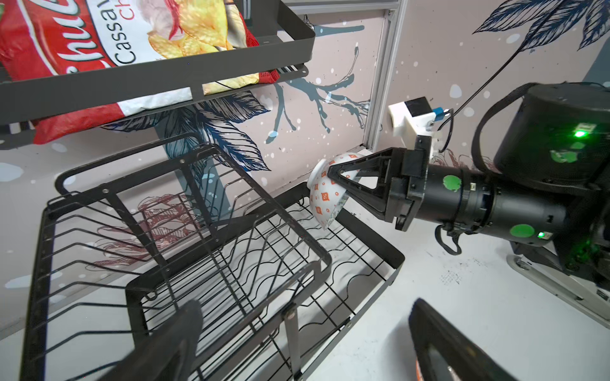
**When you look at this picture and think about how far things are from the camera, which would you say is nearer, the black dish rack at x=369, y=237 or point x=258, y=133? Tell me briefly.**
Pretty sure it's the black dish rack at x=369, y=237.

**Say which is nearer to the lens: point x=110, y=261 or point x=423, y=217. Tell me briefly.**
That would be point x=423, y=217.

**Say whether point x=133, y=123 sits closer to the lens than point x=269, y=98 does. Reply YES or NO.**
YES.

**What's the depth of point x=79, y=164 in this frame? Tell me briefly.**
The camera is 0.366 metres from point x=79, y=164.

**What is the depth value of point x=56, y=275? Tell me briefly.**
It's 0.413 metres away.

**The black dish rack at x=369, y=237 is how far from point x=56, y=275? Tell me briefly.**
About 0.620 metres apart.

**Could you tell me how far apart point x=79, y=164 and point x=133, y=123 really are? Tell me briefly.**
About 0.107 metres apart.

